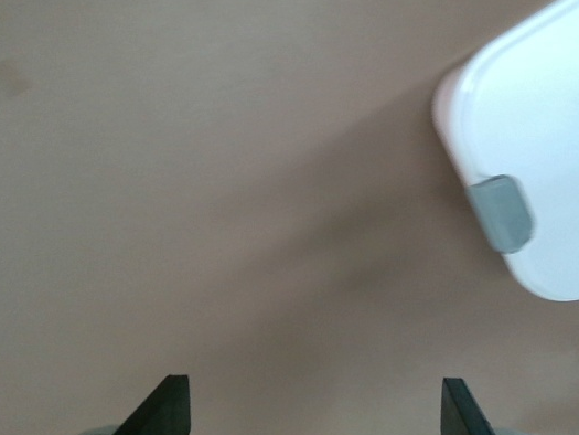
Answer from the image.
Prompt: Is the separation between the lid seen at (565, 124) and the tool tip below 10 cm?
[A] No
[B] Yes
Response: [A]

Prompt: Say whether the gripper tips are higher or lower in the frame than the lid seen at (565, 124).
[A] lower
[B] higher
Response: [A]

